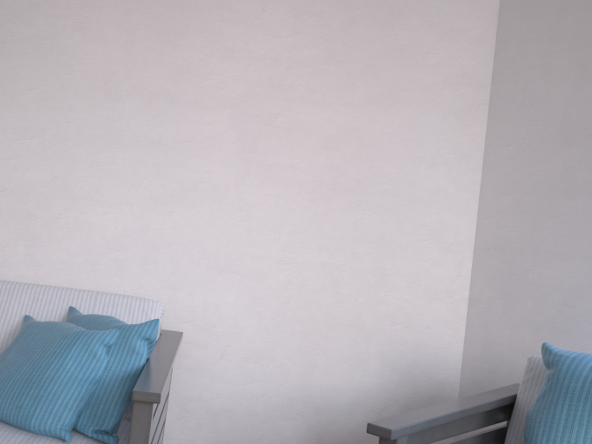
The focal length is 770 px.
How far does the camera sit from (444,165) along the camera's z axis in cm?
279

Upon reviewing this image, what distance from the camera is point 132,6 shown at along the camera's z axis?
2701mm

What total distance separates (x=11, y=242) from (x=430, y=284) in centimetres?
149

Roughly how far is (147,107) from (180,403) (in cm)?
106

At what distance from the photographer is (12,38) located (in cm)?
266

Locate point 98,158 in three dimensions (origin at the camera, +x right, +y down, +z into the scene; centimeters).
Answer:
(-70, -23, 268)

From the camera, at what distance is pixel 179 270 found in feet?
8.84

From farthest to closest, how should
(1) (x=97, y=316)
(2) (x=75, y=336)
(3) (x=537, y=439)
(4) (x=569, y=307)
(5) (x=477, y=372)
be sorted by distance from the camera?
(5) (x=477, y=372) → (4) (x=569, y=307) → (1) (x=97, y=316) → (2) (x=75, y=336) → (3) (x=537, y=439)

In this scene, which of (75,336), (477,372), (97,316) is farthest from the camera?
(477,372)

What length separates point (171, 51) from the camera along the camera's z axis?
2710 millimetres

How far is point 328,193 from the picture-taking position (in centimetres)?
275

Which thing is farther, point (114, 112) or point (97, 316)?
point (114, 112)

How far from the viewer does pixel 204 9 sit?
2726 mm

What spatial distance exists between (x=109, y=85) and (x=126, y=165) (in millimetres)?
295

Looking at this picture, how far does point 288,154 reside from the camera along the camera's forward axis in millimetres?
2737

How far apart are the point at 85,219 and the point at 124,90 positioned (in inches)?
18.9

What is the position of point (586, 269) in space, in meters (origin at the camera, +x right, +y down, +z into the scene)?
(0.93, 0.15, 2.53)

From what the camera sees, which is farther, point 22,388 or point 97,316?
point 97,316

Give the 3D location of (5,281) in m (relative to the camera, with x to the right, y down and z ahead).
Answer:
(-0.96, 0.20, 2.47)

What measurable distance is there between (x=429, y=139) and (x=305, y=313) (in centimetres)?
77

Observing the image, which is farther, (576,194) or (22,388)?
(576,194)

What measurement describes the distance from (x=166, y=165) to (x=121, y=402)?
93cm

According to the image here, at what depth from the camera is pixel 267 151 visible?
2.73 metres
